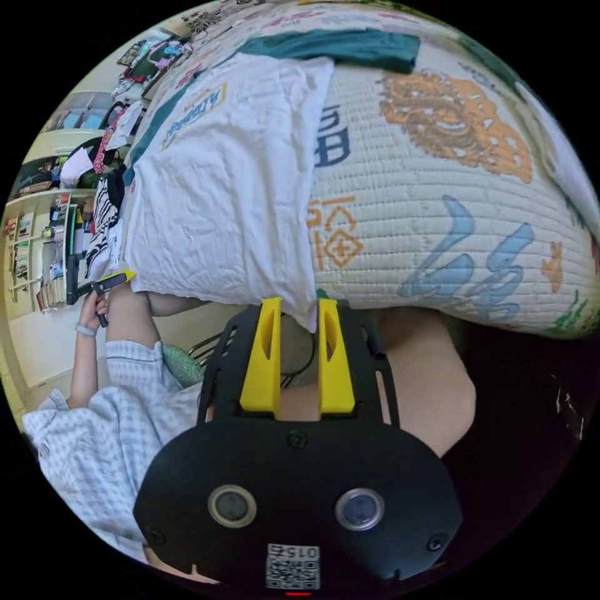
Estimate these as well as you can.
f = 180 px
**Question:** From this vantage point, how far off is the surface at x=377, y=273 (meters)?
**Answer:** 0.152 m

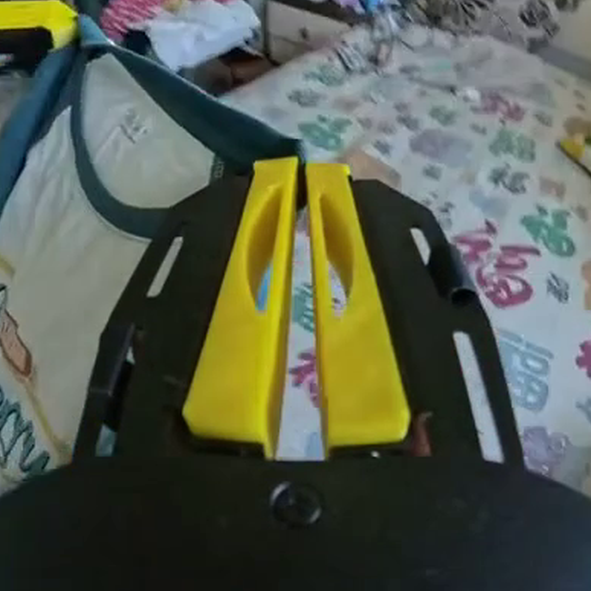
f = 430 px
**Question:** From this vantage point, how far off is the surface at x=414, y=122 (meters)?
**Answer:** 1.254 m

